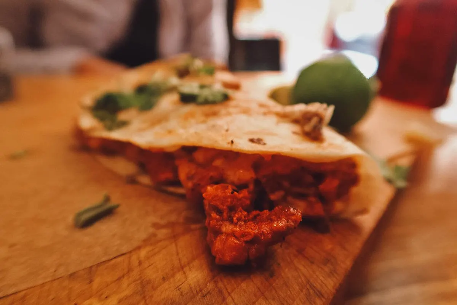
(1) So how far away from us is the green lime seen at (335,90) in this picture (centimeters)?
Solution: 25 centimeters
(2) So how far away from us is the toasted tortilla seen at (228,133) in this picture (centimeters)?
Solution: 20 centimeters
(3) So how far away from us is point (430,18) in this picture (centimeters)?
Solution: 35 centimeters
